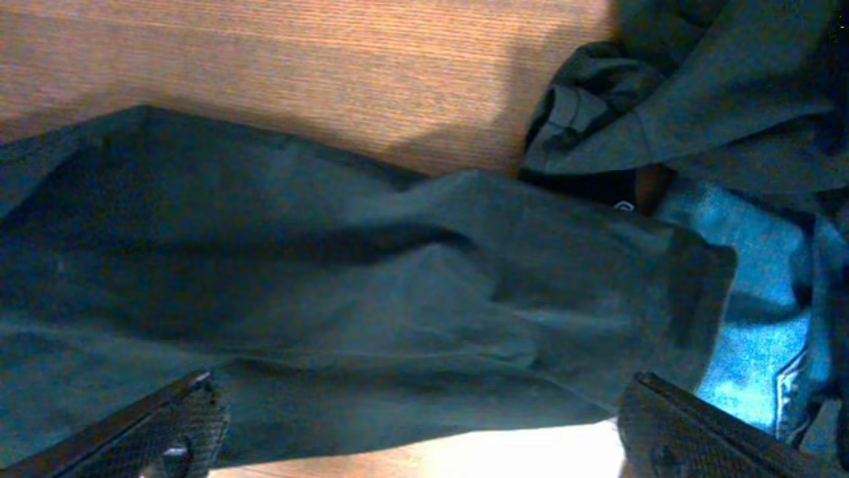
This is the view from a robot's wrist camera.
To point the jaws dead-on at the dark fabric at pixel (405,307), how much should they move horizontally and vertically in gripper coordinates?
You'd move 0.5 in left and 4.3 in down.
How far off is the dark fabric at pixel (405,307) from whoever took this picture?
Roughly 12.7 in from the viewpoint.
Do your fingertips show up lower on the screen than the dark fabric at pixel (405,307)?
Yes.
